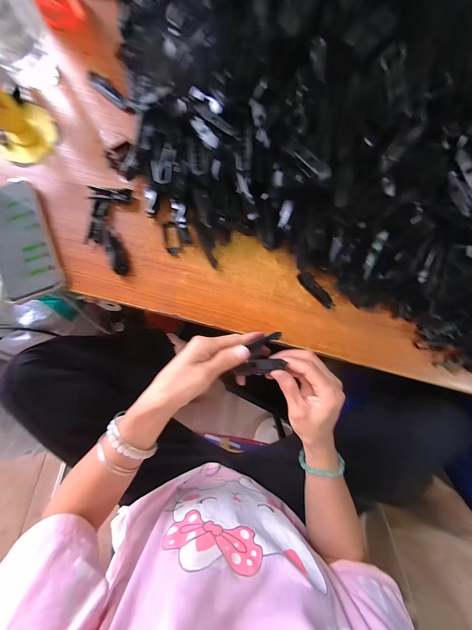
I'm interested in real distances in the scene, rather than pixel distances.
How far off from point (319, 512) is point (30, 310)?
1.935ft

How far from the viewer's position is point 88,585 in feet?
0.65

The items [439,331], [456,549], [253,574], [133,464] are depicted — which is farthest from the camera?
[456,549]

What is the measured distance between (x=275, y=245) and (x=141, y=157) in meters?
0.22

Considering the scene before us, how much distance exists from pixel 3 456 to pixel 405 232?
96.4cm

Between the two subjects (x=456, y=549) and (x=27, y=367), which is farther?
(x=456, y=549)

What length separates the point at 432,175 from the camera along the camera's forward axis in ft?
0.86

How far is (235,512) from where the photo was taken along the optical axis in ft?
0.92

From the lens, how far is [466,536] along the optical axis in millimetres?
633

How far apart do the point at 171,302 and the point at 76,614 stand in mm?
295

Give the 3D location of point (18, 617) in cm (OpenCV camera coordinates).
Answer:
(-15.8, 21.9, 16.7)

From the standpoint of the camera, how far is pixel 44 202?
1.109 ft

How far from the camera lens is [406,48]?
23.8cm

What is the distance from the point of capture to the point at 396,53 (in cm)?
24.2

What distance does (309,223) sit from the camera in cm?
29.6

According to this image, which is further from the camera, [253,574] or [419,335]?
[419,335]

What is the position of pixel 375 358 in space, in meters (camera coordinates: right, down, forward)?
(0.199, 0.062, 0.328)

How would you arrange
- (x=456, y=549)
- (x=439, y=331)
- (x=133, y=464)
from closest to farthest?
(x=133, y=464)
(x=439, y=331)
(x=456, y=549)

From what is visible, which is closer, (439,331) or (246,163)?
(246,163)

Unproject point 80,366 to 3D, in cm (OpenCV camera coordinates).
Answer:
(-22.9, 7.5, 34.0)

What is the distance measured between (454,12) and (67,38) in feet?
1.76

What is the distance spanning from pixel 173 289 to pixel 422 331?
1.175ft

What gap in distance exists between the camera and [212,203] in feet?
1.00
